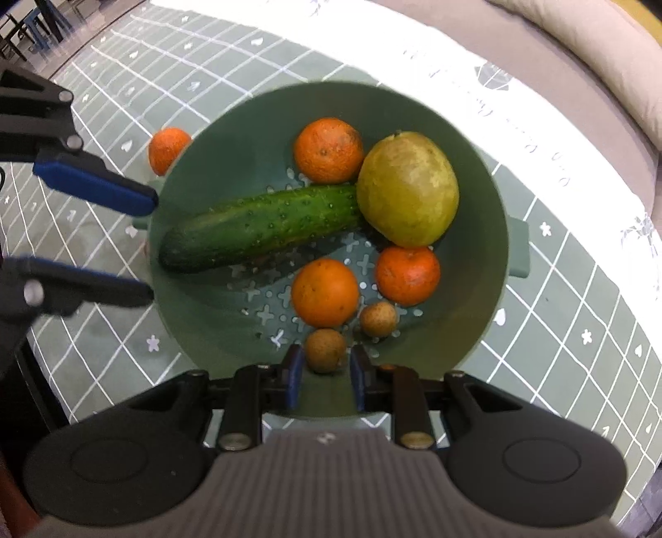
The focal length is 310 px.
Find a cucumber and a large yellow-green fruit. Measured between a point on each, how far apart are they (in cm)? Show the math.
Cucumber: pixel (247, 228), depth ≈ 16.1 cm
Large yellow-green fruit: pixel (408, 191), depth ≈ 15.3 cm
Offset across the image ≈ 8.7 cm
Depth offset = 16.1 - 15.3 = 0.8 cm
Straight-line distance = √(offset across the image² + depth offset²) = √(8.7² + 0.8²) = 8.7 cm
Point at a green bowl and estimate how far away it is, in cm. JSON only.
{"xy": [231, 318], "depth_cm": 20.1}
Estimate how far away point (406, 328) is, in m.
0.205
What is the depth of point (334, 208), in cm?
18.9
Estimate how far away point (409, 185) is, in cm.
15.2
